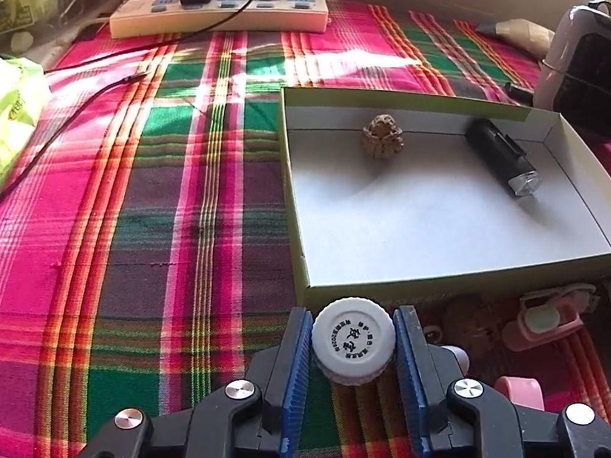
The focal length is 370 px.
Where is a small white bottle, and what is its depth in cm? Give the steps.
Location: (354, 345)
Endpoints: (353, 297), (353, 385)
Span in the image = 385 - 297 = 88 px
Actual span ≈ 2.8 cm
Depth = focal length · actual span / span in the image = 370 · 2.8 / 88 = 11.8 cm
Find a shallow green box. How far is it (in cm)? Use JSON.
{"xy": [442, 290], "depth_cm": 16.1}
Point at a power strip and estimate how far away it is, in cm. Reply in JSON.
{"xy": [218, 15], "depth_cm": 34.0}
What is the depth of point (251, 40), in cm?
34.6
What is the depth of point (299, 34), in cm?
36.5
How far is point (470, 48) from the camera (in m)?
0.442
